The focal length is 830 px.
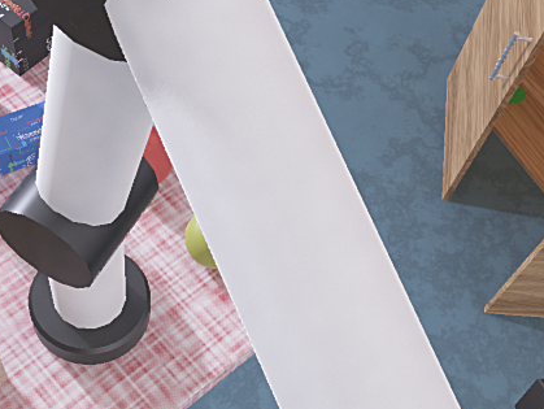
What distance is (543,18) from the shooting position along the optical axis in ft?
5.11

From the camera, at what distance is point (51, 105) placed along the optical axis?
19.39 inches

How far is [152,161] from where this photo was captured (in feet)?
2.77

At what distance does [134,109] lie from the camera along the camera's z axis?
469 millimetres

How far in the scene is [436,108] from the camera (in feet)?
7.11
